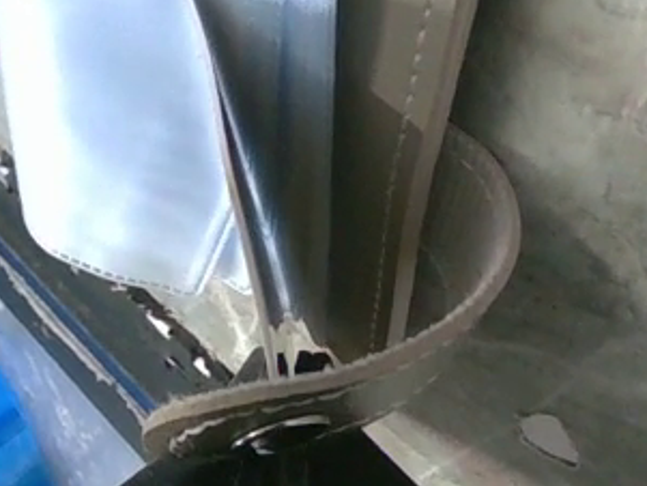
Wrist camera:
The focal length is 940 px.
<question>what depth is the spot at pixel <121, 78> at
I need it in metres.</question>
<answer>0.131 m</answer>
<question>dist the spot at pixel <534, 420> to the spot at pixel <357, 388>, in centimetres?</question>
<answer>4.1 cm</answer>
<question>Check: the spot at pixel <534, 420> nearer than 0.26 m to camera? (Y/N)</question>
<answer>Y</answer>
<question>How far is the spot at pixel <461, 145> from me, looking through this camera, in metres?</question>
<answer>0.107 m</answer>
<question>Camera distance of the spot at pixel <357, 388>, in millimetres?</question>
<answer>101 mm</answer>
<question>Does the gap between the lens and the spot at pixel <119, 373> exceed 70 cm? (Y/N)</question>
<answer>N</answer>
